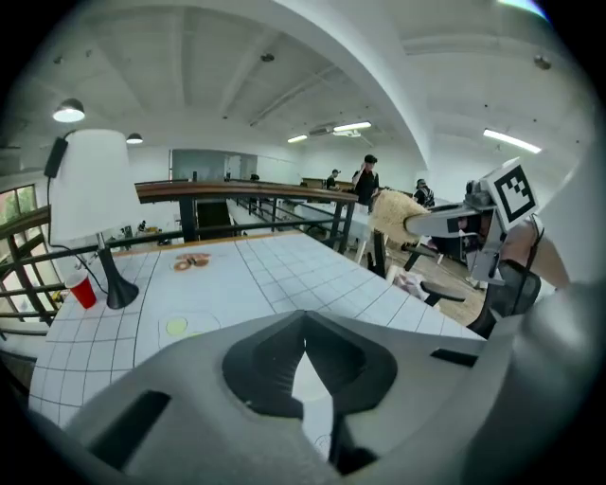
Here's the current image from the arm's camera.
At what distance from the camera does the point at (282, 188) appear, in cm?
76.6
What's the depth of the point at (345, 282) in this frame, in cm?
42.8
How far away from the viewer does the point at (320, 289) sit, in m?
0.385
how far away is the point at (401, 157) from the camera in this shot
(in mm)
3334
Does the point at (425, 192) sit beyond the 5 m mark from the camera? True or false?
false
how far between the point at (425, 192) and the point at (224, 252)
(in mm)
3359
